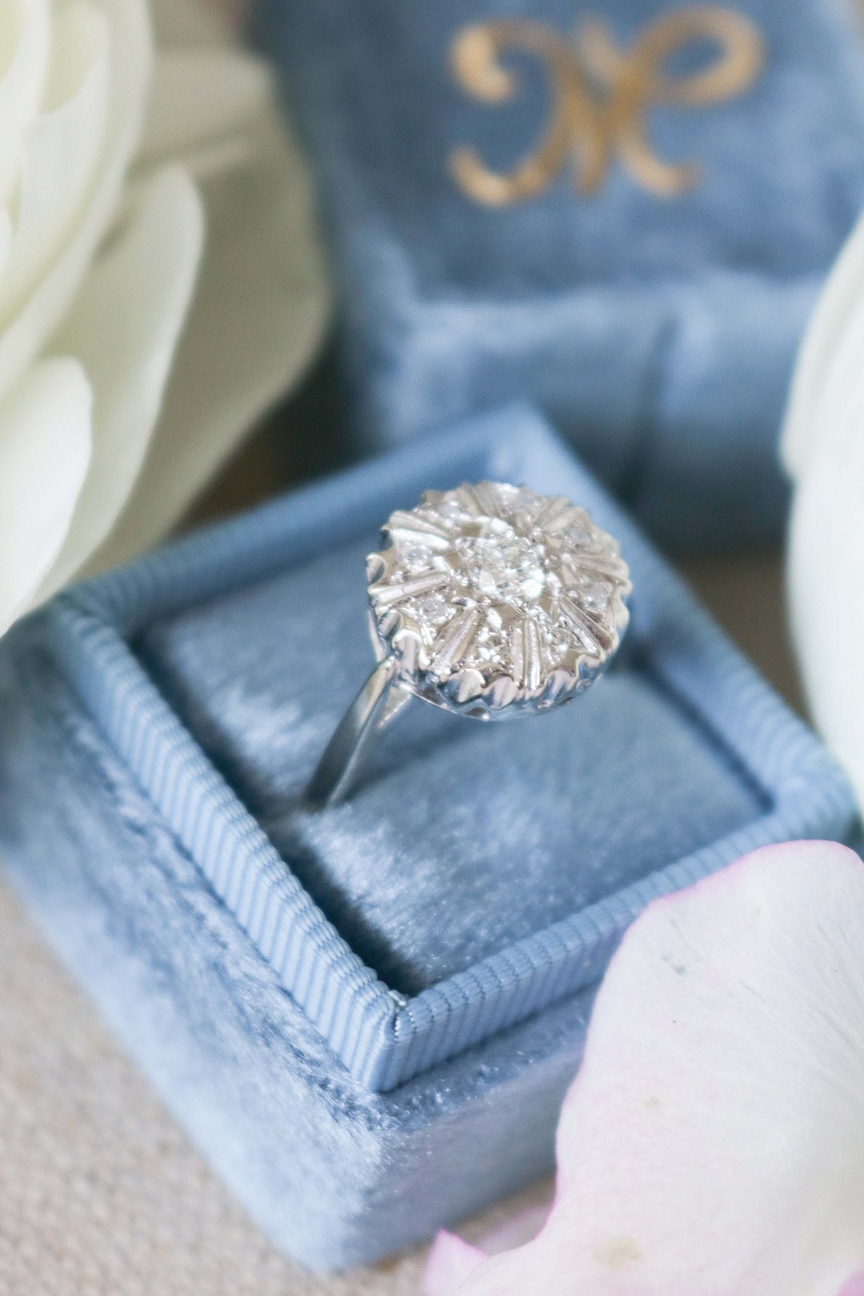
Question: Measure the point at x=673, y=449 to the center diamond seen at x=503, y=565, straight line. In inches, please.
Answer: 1.5 inches.

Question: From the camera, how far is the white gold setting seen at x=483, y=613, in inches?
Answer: 4.3 inches.

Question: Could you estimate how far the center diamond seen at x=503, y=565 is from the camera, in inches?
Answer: 4.3 inches.

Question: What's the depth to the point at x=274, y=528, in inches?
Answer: 4.9 inches.

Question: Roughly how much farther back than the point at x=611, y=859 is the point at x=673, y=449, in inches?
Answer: 1.2 inches.

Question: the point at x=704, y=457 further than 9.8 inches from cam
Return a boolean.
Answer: False

